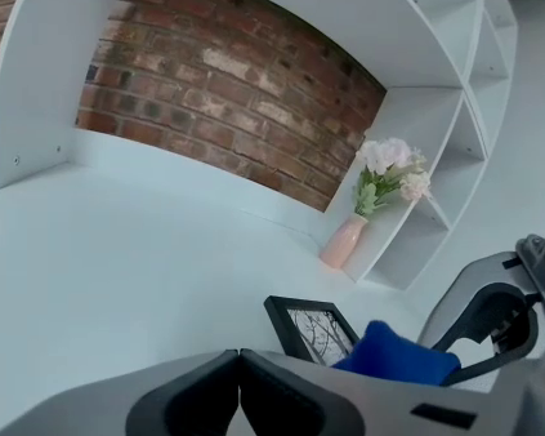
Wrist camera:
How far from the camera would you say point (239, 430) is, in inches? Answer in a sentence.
Point (239, 430) appears at a camera distance of 3.2 inches.
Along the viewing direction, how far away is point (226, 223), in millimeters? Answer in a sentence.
The distance between the lens and point (226, 223) is 368 millimeters.
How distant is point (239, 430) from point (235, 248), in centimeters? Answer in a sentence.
Point (235, 248) and point (239, 430) sit about 23.5 centimeters from each other.
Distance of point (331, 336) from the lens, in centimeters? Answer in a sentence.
Along the camera's viewing axis, point (331, 336) is 19.7 centimeters out.
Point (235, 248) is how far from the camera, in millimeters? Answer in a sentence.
The z-distance from the camera to point (235, 248) is 294 millimeters.
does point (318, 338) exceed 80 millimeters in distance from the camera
yes
